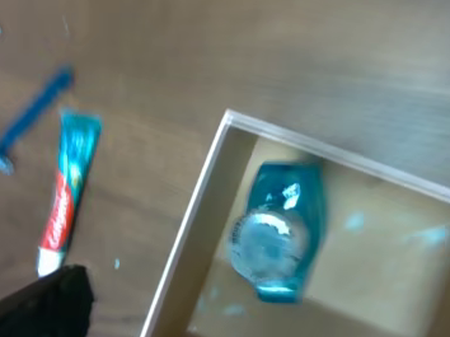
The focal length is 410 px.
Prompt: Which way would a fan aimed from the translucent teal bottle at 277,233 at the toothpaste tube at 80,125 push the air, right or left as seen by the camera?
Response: left

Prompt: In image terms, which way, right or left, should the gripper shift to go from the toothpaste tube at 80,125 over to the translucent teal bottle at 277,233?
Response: right

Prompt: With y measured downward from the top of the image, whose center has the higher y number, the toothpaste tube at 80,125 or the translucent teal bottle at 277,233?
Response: the translucent teal bottle

